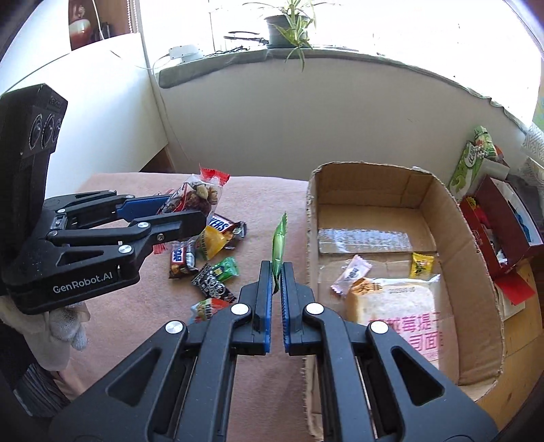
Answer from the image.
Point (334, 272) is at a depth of 19.7 centimeters.
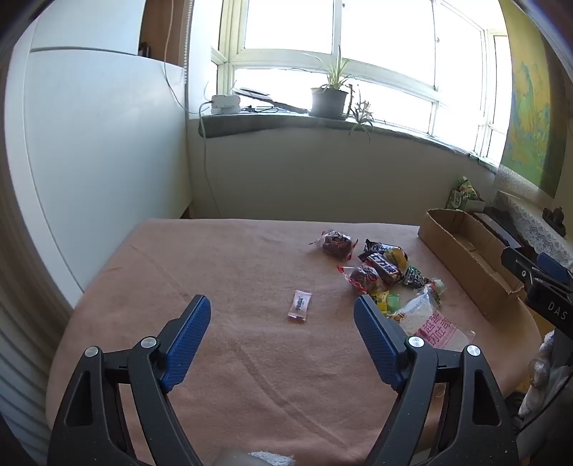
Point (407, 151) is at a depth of 73.0 centimeters.
